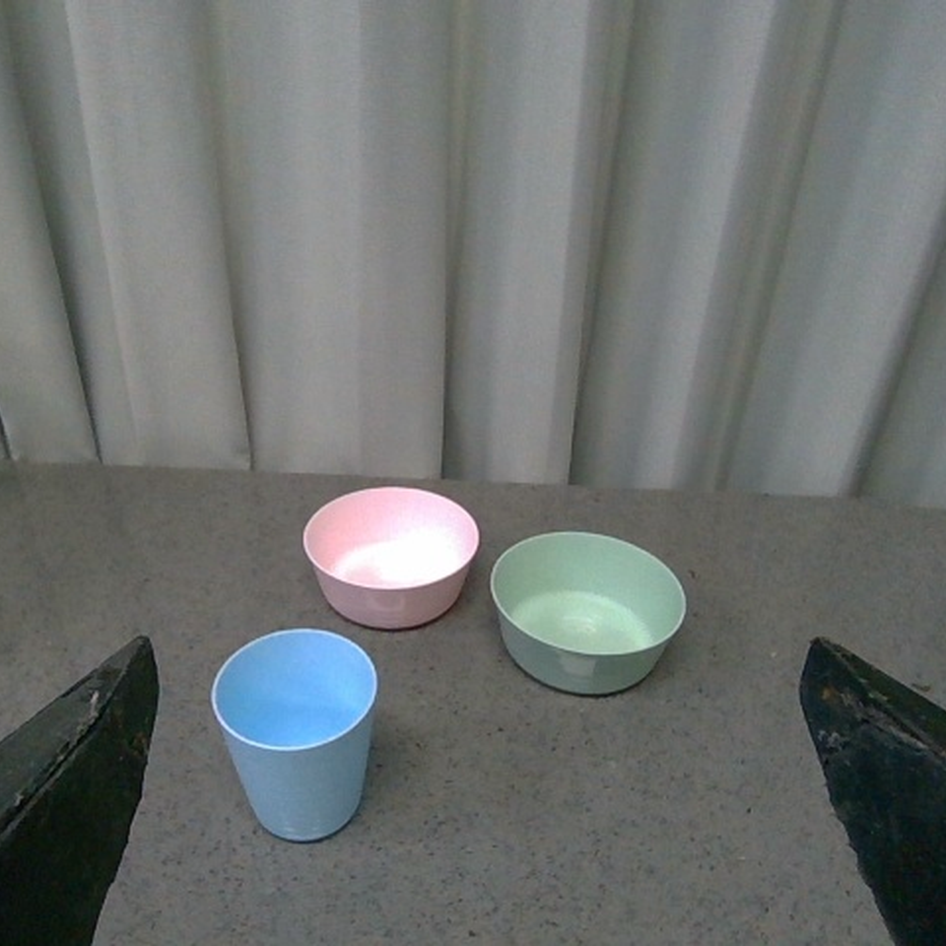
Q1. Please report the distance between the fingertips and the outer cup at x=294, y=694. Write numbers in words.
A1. thirty-three centimetres

